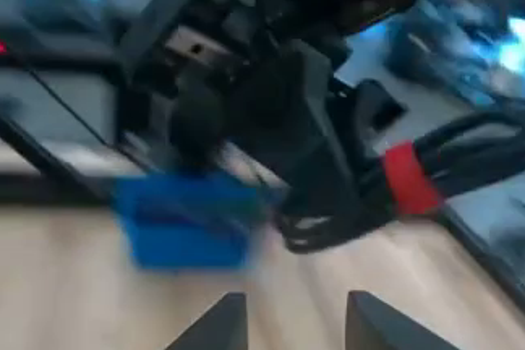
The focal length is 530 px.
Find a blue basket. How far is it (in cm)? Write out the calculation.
Location: (188, 217)
Endpoints: (120, 222), (258, 222)
Size in the image = 258 − 120 = 138 px
Physical size ≈ 14.2 cm
Distance from the camera = focal length × physical size / size in the image = 530 × 14.2 / 138 = 54.5 cm
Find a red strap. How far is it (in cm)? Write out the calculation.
Location: (415, 195)
Endpoints: (388, 149), (425, 210)
Size in the image = √((425 − 388)² + (210 − 149)²) = 71 px
Physical size ≈ 2.9 cm
Distance from the camera = focal length × physical size / size in the image = 530 × 2.9 / 71 = 21.6 cm
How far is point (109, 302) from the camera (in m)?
0.52
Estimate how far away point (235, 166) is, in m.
0.70
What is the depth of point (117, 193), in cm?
66.2
